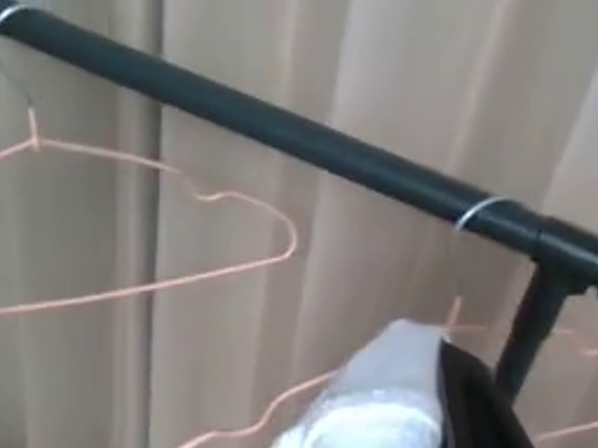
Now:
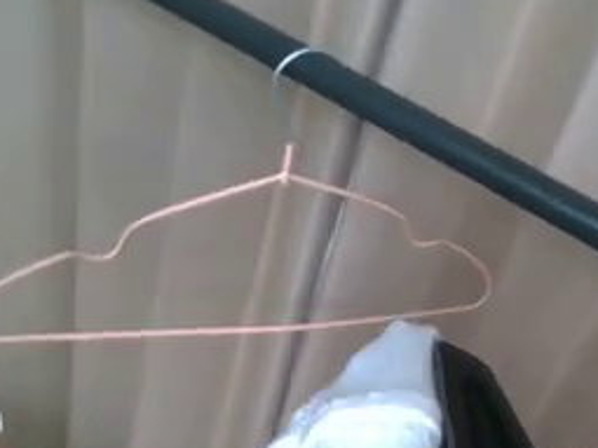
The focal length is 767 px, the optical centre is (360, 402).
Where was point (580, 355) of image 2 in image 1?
[414, 296]
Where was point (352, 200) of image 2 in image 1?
[168, 170]
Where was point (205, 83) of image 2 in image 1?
[7, 70]
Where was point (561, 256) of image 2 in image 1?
[374, 198]
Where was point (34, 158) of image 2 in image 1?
out of view
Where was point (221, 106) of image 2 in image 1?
[28, 92]
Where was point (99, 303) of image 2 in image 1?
out of view
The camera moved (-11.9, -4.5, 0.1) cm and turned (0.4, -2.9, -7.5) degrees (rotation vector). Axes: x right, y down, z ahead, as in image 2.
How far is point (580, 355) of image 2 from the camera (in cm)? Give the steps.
Same point in image 1: (414, 296)
Lens distortion: small
Without the rotation = (414, 296) rotated by (-0.4, 2.9, 7.5) degrees = (466, 311)
Parallax in x = 466 - 580 = -114 px
Pixels from centre = 466 - 360 = 106 px
Depth = (focal length * move right - pixels from centre * move ahead) / parallax = (767 * (-11.9) - 106 * 0.1) / (-114) = (-9127.3 - 10.6) / (-114) = -9137.9 / (-114) = 80.2 cm
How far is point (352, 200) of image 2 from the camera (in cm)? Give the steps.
Same point in image 1: (168, 170)
Lens distortion: small
Without the rotation = (168, 170) rotated by (-0.4, 2.9, 7.5) degrees = (240, 158)
Parallax in x = 240 - 352 = -112 px
Pixels from centre = 240 - 360 = -120 px
Depth = (focal length * move right - pixels from centre * move ahead) / parallax = (767 * (-11.9) - (-120) * 0.1) / (-112) = (-9127.3 - (-12)) / (-112) = -9115.3 / (-112) = 81.4 cm
